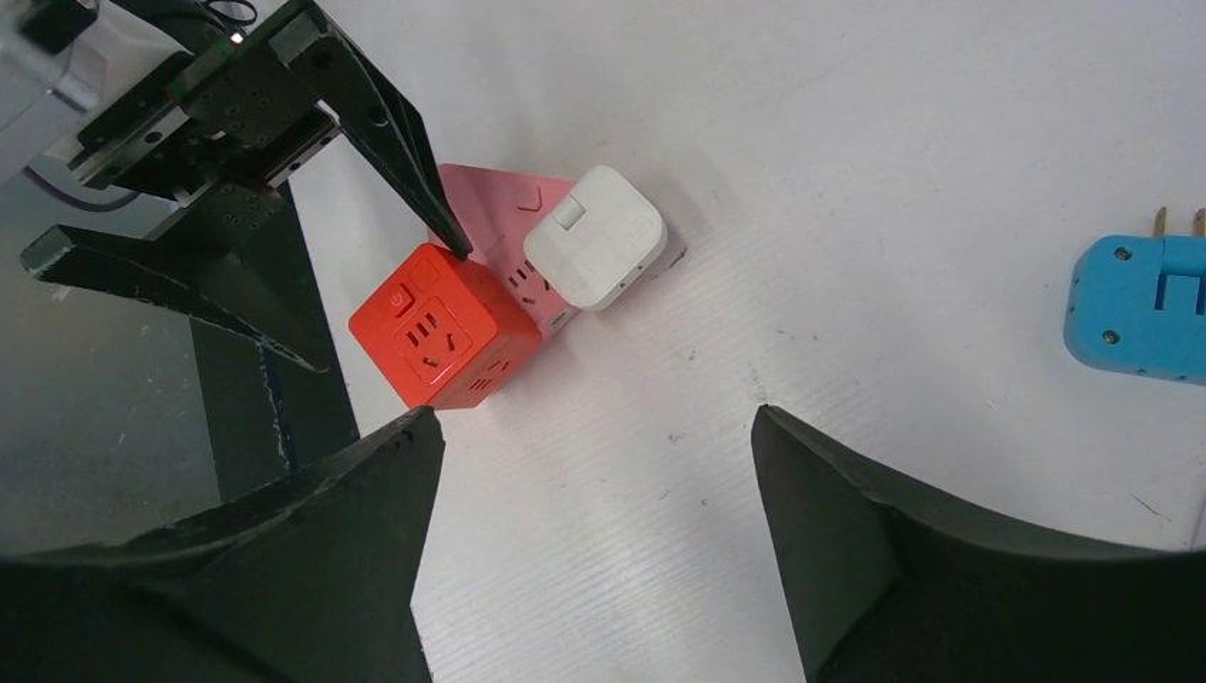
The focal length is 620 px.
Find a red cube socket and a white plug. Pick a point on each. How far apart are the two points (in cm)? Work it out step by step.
Red cube socket: at (445, 333), depth ≈ 28.1 cm
White plug: at (596, 241), depth ≈ 30.7 cm
Difference in the image plane ≈ 8.3 cm
Depth difference = 30.7 - 28.1 = 2.6 cm
Distance = √(difference in the image plane² + depth difference²) = √(8.3² + 2.6²) = 8.7 cm
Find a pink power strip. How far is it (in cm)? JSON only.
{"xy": [499, 199], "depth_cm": 33.2}
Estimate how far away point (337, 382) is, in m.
0.414
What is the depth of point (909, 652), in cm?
7.5
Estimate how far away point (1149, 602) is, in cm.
4.6
